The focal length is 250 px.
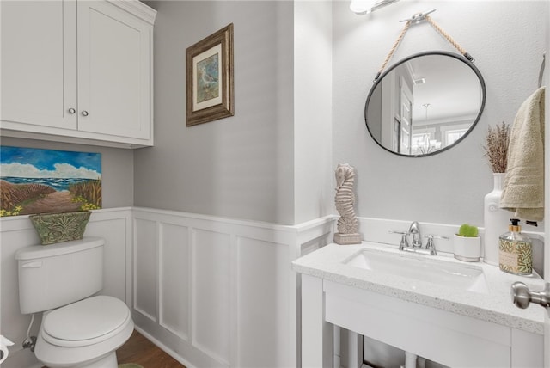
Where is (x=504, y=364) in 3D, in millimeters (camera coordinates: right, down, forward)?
(599, 473, 654)

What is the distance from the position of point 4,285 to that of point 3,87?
3.69 ft

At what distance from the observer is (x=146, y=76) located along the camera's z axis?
1781 mm

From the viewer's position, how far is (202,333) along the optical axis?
4.87ft

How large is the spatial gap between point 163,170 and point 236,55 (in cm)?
94

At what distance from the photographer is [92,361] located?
1190 mm

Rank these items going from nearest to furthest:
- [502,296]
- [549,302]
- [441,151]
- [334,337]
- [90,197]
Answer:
[549,302] < [502,296] < [441,151] < [334,337] < [90,197]

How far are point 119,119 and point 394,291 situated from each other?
1802 millimetres

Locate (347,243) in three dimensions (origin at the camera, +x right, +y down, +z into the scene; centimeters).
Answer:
(36, 30, 124)

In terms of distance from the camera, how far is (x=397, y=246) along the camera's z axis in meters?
1.20

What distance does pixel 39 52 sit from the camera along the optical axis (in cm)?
130

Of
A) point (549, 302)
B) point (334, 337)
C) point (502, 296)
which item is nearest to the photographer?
point (549, 302)

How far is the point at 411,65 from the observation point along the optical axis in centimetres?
118

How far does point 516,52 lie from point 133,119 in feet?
6.69

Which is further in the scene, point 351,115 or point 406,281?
point 351,115

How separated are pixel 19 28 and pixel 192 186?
44.3 inches

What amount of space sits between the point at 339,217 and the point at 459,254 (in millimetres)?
548

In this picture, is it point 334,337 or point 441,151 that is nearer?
point 441,151

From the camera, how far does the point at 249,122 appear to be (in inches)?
50.4

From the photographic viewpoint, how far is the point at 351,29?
133 cm

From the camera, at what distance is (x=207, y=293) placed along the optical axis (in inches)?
57.5

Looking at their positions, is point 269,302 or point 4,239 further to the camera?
point 4,239

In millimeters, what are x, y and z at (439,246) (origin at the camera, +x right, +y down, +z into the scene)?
(727, 275, 1104)
